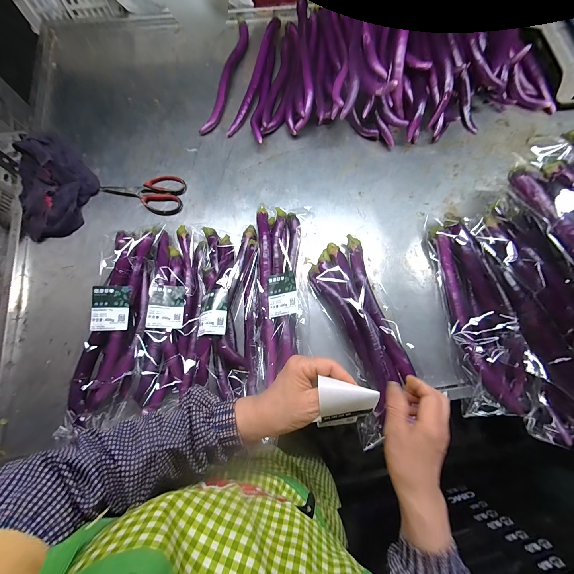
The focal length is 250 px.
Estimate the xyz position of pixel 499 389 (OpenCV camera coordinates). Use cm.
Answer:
(37.7, 18.1, 45.0)

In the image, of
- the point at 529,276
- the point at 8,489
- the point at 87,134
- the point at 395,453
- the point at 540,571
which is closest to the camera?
the point at 8,489

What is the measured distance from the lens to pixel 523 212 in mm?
466

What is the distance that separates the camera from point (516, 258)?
0.45 meters

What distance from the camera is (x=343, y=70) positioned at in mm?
567

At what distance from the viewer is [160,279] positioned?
489 millimetres

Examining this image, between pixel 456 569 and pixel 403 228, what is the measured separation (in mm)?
546

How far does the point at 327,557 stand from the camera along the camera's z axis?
0.20 metres

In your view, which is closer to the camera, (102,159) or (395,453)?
(395,453)

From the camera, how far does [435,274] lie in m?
0.55

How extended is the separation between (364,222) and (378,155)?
19.3cm

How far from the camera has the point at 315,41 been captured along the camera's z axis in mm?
647

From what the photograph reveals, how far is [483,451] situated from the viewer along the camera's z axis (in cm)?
76.6

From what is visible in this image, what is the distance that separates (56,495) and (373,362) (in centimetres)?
42.5

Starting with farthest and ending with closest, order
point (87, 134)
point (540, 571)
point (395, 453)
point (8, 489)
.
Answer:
point (87, 134)
point (540, 571)
point (395, 453)
point (8, 489)

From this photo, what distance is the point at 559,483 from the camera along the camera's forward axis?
3.588 feet

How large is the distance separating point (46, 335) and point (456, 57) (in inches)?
41.35

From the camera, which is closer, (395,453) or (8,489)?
(8,489)

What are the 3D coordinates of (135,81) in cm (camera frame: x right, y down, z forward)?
(-42.2, -57.3, 70.8)

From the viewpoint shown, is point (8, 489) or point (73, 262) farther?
point (73, 262)

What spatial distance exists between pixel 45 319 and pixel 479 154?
106.7cm

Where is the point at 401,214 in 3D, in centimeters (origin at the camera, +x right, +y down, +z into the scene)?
(26.9, -17.1, 59.7)

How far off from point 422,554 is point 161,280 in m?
0.53
